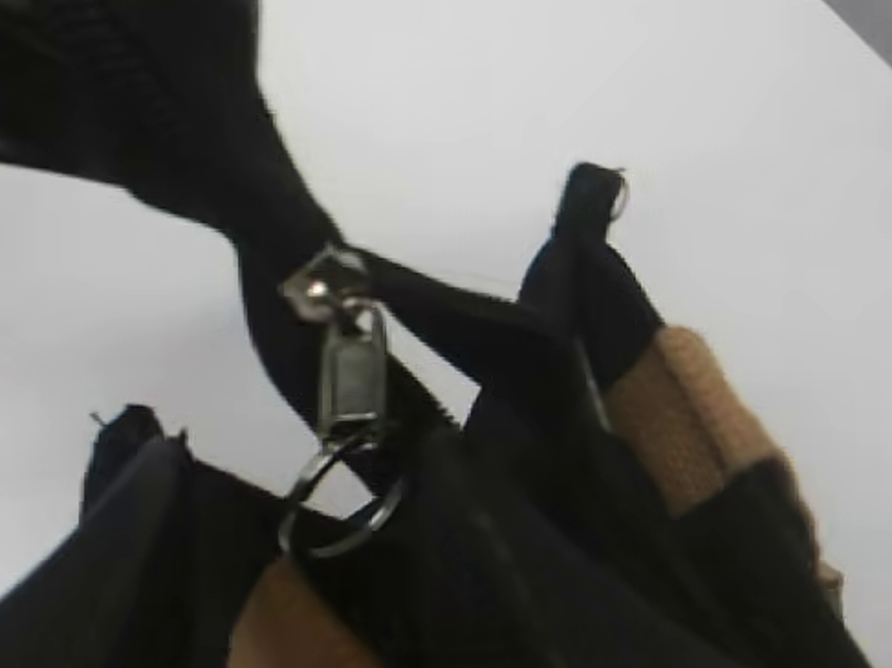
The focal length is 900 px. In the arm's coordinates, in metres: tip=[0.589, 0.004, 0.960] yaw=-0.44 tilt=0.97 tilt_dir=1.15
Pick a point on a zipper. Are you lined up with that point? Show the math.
Zipper: at (121, 44)
Going straight down, the gripper lands at: (309, 525)
Offset right in the image ≈ -0.019 m
Offset up in the image ≈ 0.033 m
Image right, in the arm's axes = (cos(yaw), sin(yaw)) = (cos(-0.44), sin(-0.44)) = (0.905, -0.426)
Image up, in the arm's axes = (-sin(yaw), cos(yaw)) = (0.426, 0.905)
Move = offset right × image right + offset up × image up = -0.019 × (0.905, -0.426) + 0.033 × (0.426, 0.905) = (-0.003, 0.038) m
Goal = tip + move = (0.589, 0.004) + (-0.003, 0.038) = (0.586, 0.042) m
Length of the move = √((-0.003)² + 0.038²) = 0.038 m
Lined up (within 0.02 m)? 0.038 ≥ 0.02, so no
